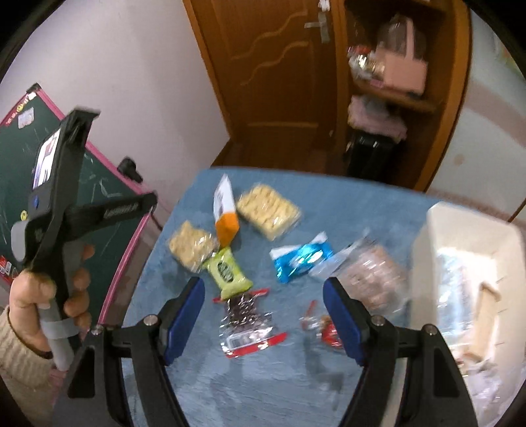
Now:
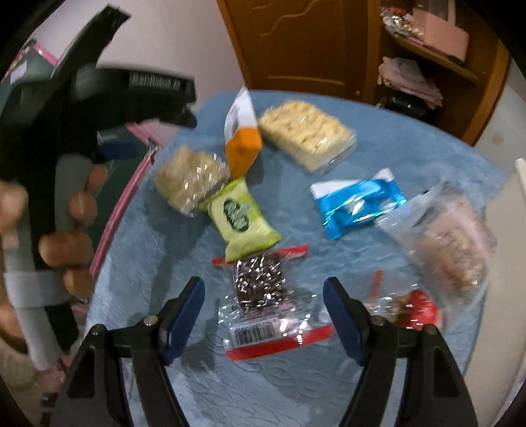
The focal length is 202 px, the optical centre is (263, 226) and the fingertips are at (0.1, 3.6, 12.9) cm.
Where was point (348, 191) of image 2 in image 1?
[292, 253]
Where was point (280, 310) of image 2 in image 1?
[254, 326]
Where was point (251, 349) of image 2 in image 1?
[239, 350]
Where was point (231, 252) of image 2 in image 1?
[224, 294]
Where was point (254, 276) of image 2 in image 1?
[238, 307]
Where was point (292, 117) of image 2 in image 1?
[258, 202]
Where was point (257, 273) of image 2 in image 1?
[239, 305]
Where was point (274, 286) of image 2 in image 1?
[250, 311]
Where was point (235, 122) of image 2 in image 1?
[220, 207]
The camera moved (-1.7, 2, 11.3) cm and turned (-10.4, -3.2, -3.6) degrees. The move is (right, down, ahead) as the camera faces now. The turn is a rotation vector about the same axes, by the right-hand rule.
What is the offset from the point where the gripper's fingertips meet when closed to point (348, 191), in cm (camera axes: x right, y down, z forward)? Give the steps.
In image 1: (292, 253)
Lens distortion: too large to triangulate
Estimated depth ≈ 14.9 cm
Right of the camera ≈ 6.7 cm
Down from the camera ≈ -2.8 cm
Offset = (right, down, depth) − fingertips = (6.7, -2.8, 14.9) − (0.1, 3.6, 12.9) = (6.6, -6.4, 2.0) cm
Between the fingers? no
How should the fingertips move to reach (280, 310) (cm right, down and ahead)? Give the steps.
In image 1: (254, 326)
Lens distortion: too large to triangulate
Estimated depth ≈ 14.1 cm
Right of the camera ≈ 1.2 cm
Down from the camera ≈ 6.3 cm
Offset = (right, down, depth) − fingertips = (1.2, 6.3, 14.1) − (0.1, 3.6, 12.9) = (1.1, 2.7, 1.2) cm
Between the fingers? no
